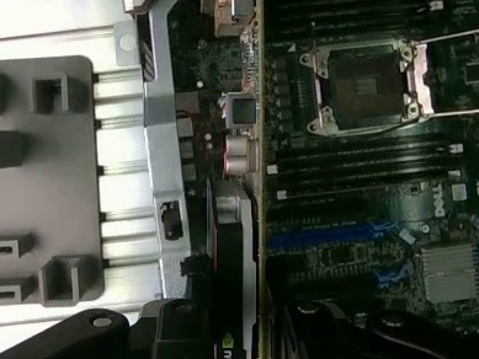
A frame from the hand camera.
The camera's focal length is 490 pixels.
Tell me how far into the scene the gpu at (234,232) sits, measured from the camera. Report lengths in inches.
5.6 inches

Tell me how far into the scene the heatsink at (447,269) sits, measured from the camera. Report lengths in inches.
15.3 inches

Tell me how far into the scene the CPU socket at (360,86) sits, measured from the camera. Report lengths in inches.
15.5 inches

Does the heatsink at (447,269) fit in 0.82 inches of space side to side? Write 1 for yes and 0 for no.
0

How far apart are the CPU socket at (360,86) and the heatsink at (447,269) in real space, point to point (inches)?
6.4 inches

